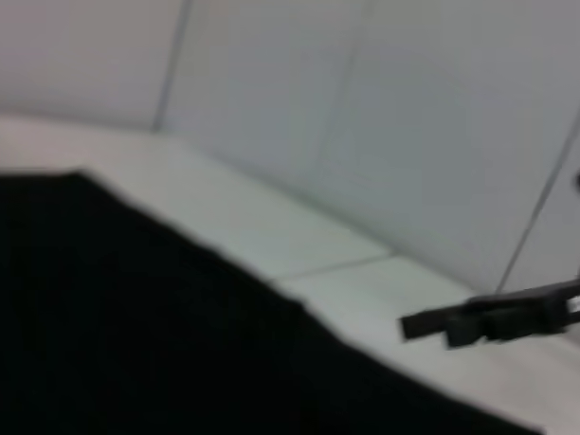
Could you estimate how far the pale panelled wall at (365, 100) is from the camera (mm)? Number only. 947
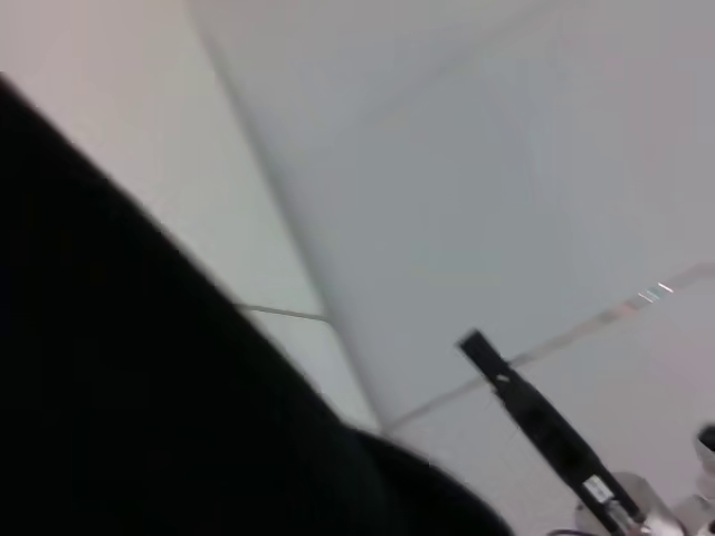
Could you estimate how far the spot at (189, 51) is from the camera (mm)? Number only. 938
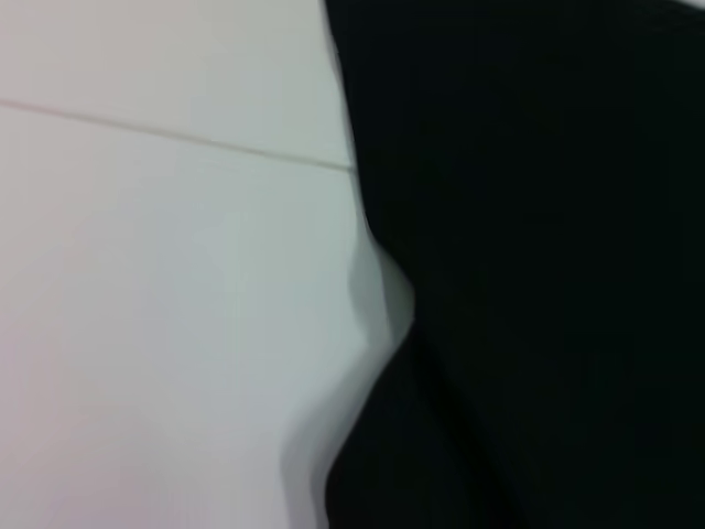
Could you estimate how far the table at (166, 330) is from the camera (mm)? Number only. 259
